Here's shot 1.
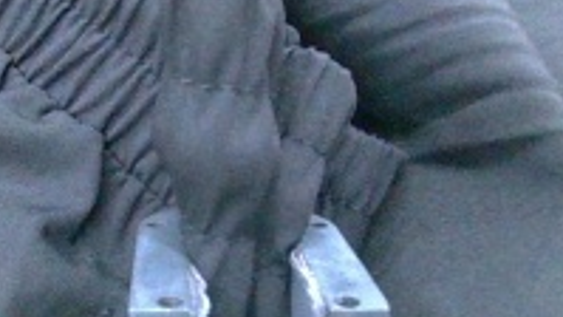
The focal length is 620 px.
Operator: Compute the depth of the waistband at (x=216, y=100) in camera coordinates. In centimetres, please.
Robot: 9.8
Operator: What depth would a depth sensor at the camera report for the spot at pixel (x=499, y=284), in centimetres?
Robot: 10.9
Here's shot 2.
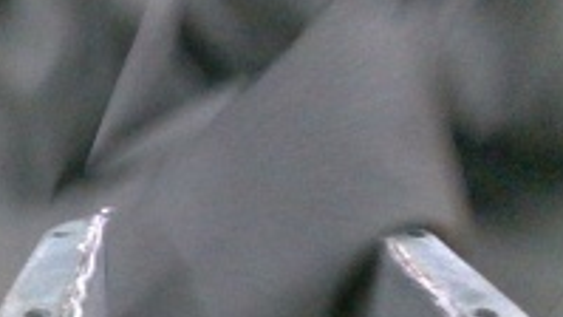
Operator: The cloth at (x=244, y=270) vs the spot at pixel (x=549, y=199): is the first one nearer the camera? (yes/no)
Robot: Yes
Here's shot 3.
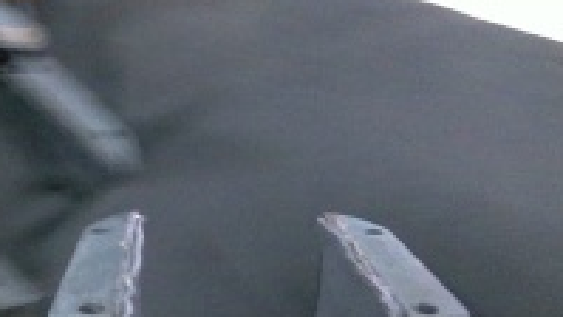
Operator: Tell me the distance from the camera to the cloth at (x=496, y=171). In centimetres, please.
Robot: 18.1
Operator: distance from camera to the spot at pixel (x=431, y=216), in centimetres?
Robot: 16.7
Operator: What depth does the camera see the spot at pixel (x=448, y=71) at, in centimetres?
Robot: 21.3
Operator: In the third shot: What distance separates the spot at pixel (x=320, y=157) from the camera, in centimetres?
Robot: 17.9
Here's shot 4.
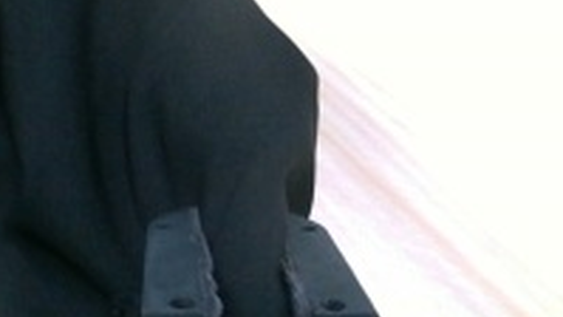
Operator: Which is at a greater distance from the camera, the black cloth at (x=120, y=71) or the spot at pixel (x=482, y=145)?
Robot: spot at pixel (x=482, y=145)
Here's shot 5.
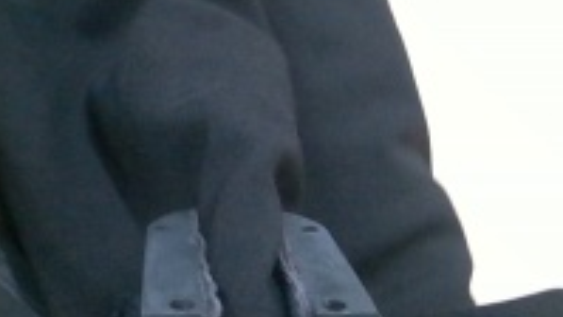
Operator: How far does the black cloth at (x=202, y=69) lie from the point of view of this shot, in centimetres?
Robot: 14.8
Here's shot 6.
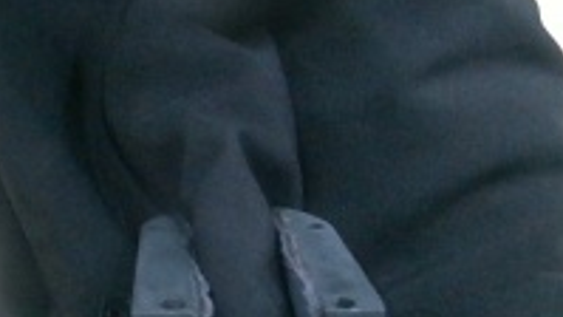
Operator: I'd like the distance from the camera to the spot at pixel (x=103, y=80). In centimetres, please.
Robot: 15.5
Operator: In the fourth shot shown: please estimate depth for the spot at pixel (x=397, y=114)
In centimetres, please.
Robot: 22.7
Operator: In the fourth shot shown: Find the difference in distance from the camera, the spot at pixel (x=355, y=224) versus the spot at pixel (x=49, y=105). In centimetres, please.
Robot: 3.7
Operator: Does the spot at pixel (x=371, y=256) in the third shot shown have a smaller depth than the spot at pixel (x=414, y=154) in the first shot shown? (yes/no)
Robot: Yes
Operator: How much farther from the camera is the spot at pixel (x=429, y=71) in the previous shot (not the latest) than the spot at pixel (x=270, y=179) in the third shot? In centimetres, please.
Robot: 8.1
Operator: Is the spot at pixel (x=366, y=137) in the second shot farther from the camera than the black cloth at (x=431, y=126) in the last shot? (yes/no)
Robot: No
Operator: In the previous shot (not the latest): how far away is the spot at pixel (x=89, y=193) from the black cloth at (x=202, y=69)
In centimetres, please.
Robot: 4.0
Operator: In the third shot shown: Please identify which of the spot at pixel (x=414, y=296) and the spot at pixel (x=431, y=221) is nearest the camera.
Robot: spot at pixel (x=414, y=296)
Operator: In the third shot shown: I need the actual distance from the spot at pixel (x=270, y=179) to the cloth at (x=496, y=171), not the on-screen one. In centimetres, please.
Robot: 6.2
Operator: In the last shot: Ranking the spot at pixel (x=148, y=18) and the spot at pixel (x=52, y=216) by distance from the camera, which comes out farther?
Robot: spot at pixel (x=148, y=18)
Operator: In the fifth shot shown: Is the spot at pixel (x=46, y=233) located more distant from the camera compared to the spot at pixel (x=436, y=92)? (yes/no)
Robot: No
